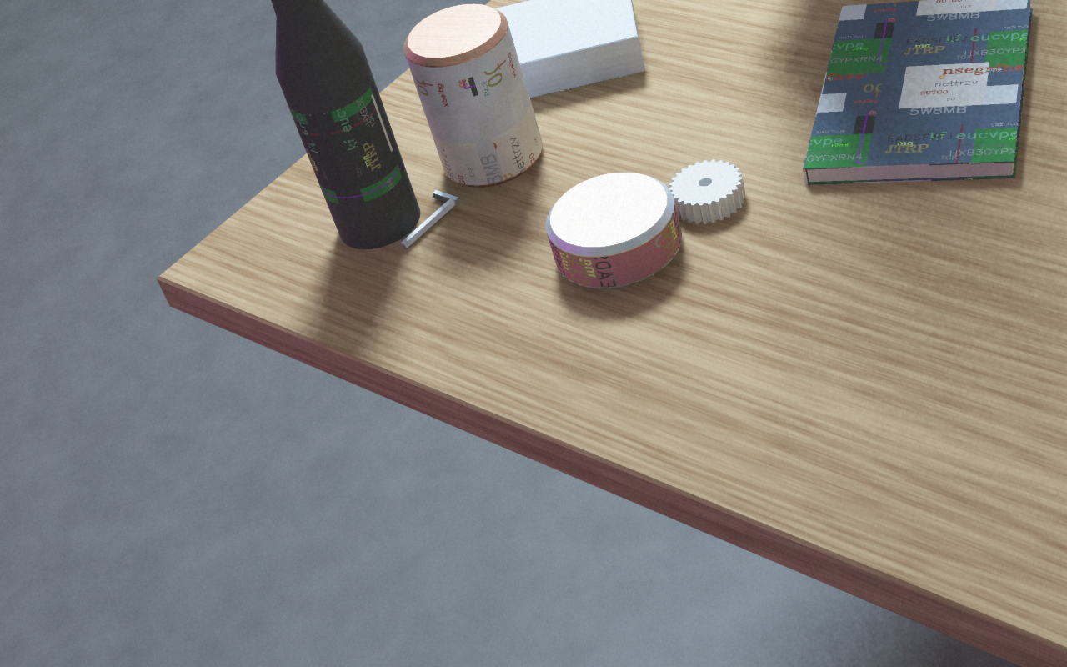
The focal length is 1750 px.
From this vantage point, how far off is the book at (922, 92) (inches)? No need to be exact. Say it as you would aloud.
forty-six inches

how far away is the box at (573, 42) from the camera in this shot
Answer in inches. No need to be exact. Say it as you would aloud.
fifty-one inches

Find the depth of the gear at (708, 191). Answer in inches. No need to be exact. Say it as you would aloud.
forty-five inches

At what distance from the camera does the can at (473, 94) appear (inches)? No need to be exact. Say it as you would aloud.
forty-seven inches

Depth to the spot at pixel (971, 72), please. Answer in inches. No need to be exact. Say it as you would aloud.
forty-six inches

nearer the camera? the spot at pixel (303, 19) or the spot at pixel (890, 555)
the spot at pixel (890, 555)

